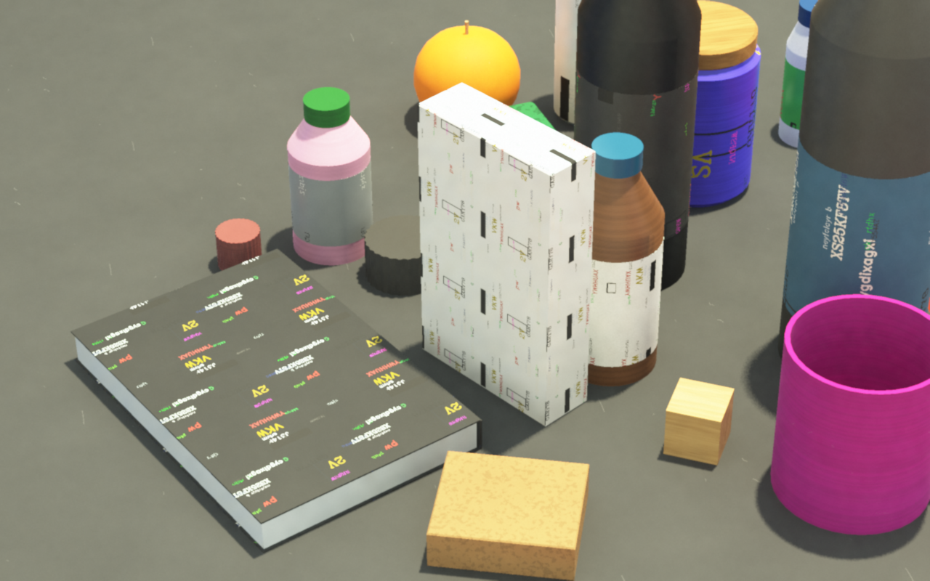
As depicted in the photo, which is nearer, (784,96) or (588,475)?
(588,475)

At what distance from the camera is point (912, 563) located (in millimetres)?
1168

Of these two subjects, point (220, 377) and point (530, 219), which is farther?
point (220, 377)

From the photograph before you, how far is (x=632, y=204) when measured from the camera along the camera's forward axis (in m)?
1.235

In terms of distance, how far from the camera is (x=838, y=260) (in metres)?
1.239

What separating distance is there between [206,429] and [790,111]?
1.699 feet

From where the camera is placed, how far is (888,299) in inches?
47.21

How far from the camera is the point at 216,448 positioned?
121.6cm

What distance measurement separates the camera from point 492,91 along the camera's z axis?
150.6 cm

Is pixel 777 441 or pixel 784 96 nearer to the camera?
pixel 777 441

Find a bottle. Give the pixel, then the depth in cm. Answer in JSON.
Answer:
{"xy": [623, 265], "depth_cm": 124.6}

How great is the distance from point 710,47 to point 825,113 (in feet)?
0.684

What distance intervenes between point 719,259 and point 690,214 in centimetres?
5.6

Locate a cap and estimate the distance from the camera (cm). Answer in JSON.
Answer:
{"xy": [394, 255], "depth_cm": 136.4}

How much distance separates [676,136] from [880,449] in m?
0.262

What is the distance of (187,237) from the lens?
143.4 cm

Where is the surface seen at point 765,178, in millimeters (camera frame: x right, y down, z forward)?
(211, -79, 1490)

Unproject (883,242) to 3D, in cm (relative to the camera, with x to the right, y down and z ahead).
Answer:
(24.2, -2.8, 122.5)

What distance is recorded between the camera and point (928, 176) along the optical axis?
1208 mm
